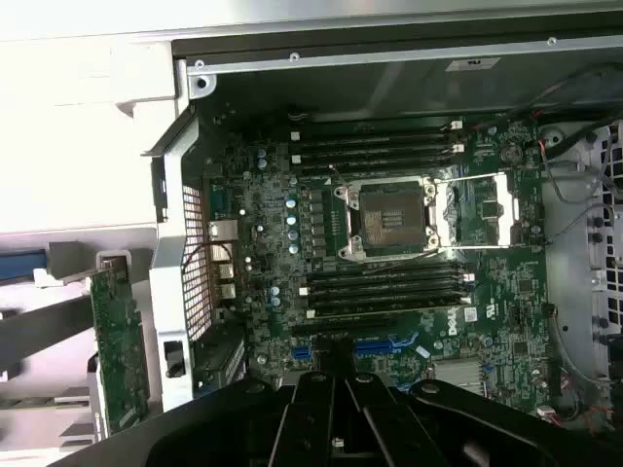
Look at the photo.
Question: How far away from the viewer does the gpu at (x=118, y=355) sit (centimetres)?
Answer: 30.7 cm

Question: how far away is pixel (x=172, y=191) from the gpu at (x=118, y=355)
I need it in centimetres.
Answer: 17.1 cm

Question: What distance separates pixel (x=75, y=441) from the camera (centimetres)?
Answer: 34.1 cm

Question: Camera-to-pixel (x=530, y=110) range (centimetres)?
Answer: 35.0 cm

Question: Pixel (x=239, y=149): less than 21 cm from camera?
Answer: nope

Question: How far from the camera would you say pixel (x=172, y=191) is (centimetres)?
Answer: 21.5 cm

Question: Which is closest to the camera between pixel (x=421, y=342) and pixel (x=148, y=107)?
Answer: pixel (x=148, y=107)

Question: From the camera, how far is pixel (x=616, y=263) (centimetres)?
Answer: 35.1 cm

